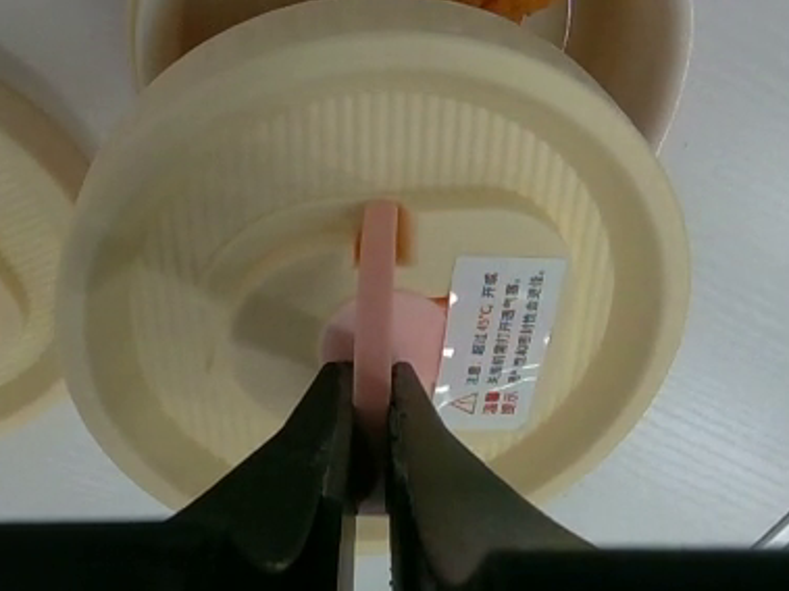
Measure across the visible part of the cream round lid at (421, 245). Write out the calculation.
Actual size ≈ 10.5 cm
Endpoints: (62, 258), (682, 237)
Size in pixels = √((682 − 62)² + (258 − 237)²) = 620 px
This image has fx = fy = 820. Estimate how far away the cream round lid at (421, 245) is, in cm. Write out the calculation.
Depth = focal length × actual size ÷ size in pixels = 820 × 10.5 ÷ 620 = 13.9 cm
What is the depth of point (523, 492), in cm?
16.7
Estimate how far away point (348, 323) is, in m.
0.141
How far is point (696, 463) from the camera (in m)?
0.304
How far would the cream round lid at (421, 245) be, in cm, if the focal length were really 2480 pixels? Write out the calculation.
Depth = focal length × actual size ÷ size in pixels = 2480 × 10.5 ÷ 620 = 42.0 cm
